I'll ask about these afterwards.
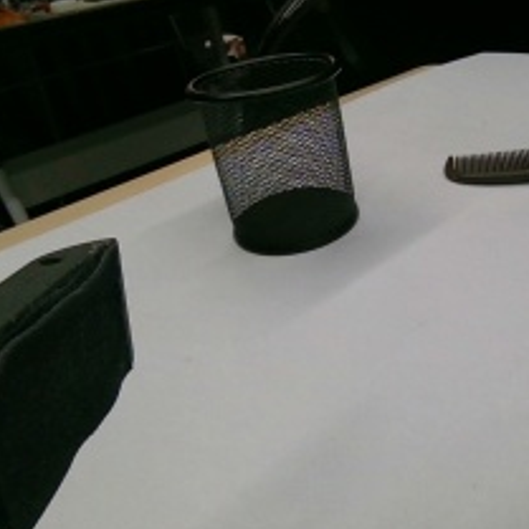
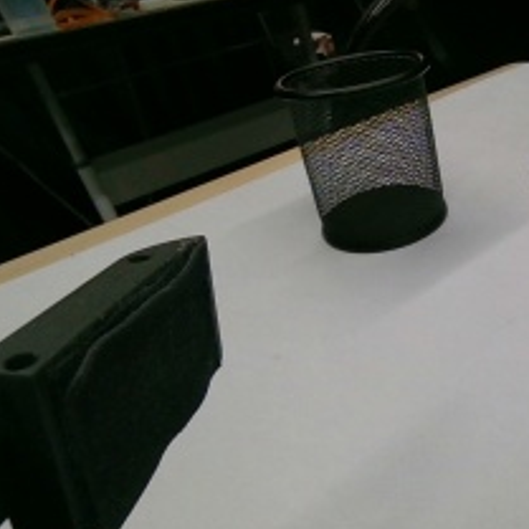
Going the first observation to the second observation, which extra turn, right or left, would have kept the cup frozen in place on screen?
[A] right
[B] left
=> [A] right
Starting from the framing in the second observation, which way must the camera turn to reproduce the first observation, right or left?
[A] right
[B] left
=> [A] right
